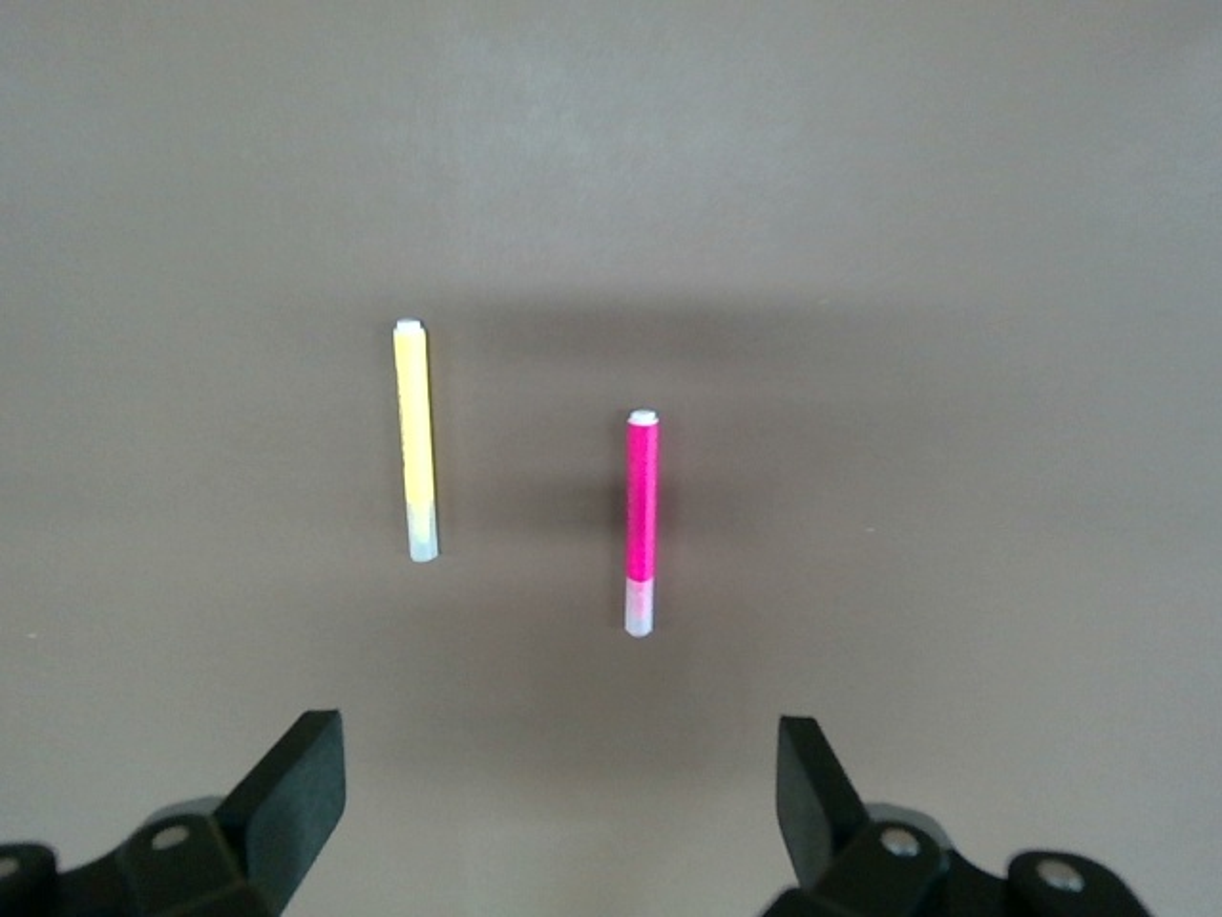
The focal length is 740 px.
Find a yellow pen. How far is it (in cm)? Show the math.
Pixel: (417, 442)
Opposite edges: (409, 319), (423, 559)
Size in pixels = √((423 - 409)² + (559 - 319)²) = 240 px
True size ≈ 13.2 cm
Distance = focal length × true size / size in pixels = 740 × 13.2 / 240 = 40.7 cm
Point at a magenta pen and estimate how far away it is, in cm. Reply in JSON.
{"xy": [642, 522], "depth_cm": 40.7}
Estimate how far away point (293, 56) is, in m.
0.342
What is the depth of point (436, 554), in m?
0.418
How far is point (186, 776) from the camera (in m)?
0.465
